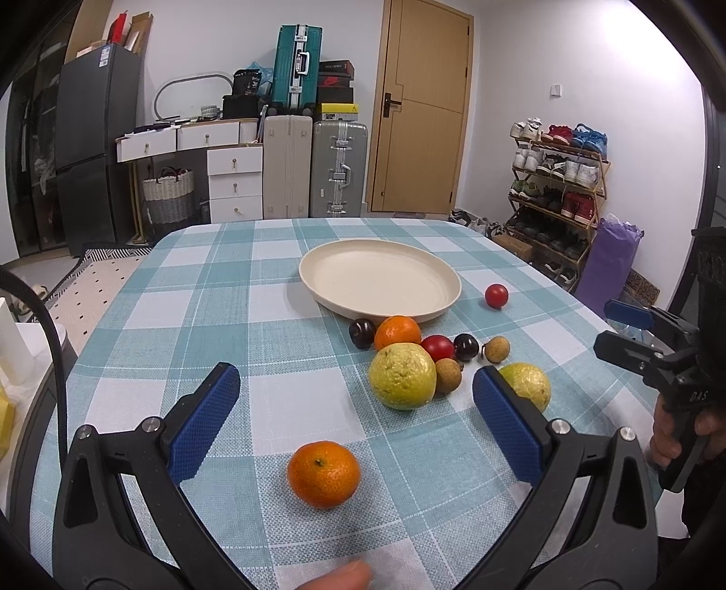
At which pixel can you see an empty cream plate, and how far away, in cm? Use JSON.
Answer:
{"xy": [379, 277], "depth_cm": 43.3}

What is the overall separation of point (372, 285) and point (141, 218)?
2.11 meters

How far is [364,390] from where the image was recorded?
0.24 meters

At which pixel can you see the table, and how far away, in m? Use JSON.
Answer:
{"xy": [181, 317], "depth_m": 0.316}

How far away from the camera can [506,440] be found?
2.81 inches

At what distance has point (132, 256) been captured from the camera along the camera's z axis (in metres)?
1.54

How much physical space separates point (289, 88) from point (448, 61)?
6.595 feet

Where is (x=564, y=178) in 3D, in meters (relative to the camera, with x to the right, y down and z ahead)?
(1.421, -0.717, 1.395)

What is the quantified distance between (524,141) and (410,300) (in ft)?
7.66

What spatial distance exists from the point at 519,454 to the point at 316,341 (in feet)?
0.83

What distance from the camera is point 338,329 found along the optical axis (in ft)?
1.05

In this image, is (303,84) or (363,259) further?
(303,84)

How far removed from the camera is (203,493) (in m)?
0.14

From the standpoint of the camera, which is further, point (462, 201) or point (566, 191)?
point (462, 201)

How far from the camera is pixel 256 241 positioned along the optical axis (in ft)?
1.74

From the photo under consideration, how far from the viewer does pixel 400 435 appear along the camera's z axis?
0.692 ft

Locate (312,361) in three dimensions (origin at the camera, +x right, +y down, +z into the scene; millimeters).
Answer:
(-43, 78, 273)

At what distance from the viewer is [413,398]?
199 mm

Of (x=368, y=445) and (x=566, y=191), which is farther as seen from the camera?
(x=566, y=191)

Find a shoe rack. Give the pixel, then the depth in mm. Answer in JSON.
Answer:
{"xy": [558, 181], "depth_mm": 1502}
